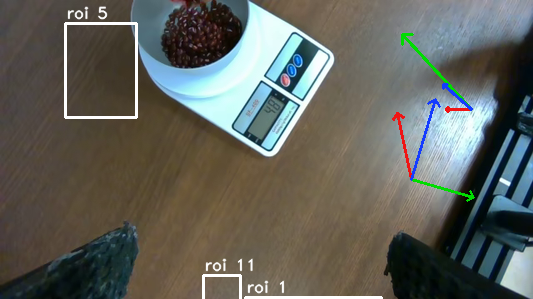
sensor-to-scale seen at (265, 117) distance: 12.7 inches
